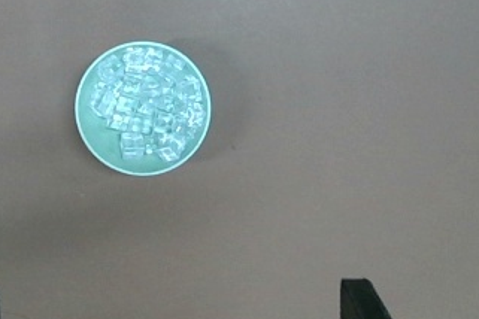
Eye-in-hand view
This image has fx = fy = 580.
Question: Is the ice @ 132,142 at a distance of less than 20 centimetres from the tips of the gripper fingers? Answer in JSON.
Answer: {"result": false}

